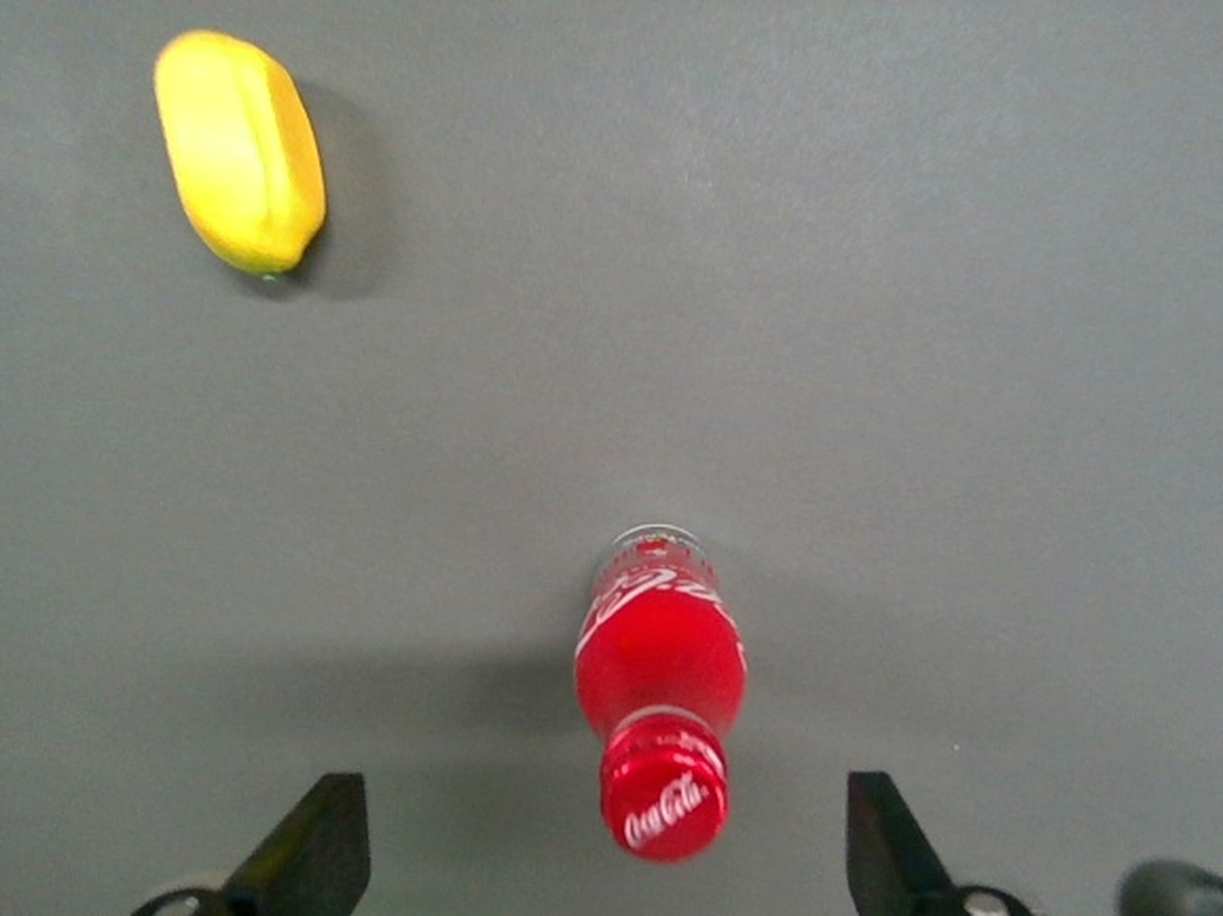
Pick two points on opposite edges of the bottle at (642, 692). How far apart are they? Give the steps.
Physical size ≈ 4.3 cm
Endpoints: (578, 692), (741, 692)
Size in pixels = 741 − 578 = 163 px
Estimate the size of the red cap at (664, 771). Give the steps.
Physical size ≈ 2.9 cm
Endpoints: (664, 711), (664, 859)
Size in pixels = 859 − 711 = 148 px
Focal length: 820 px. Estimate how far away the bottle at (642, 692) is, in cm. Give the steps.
Depth = focal length × physical size / size in pixels = 820 × 4.3 / 163 = 21.6 cm
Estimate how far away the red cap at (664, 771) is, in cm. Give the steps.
Depth = focal length × physical size / size in pixels = 820 × 2.9 / 148 = 16.1 cm
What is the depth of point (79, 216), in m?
0.318
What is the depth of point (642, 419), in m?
0.336
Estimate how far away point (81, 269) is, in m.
0.322
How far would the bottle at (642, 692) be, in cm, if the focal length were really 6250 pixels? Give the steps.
Depth = focal length × physical size / size in pixels = 6250 × 4.3 / 163 = 164.9 cm
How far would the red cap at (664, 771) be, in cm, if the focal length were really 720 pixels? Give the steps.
Depth = focal length × physical size / size in pixels = 720 × 2.9 / 148 = 14.1 cm
